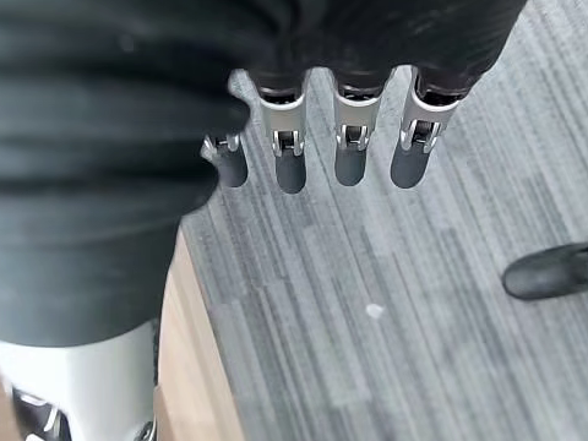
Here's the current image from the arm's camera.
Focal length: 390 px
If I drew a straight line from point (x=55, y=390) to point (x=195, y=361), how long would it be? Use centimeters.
About 68.6cm
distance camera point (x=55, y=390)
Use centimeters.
About 6.4cm
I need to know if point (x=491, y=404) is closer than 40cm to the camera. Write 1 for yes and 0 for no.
0
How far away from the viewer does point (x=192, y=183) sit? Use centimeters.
About 6.3cm
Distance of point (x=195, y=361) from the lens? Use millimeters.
About 692mm
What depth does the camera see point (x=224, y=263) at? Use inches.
About 30.6in
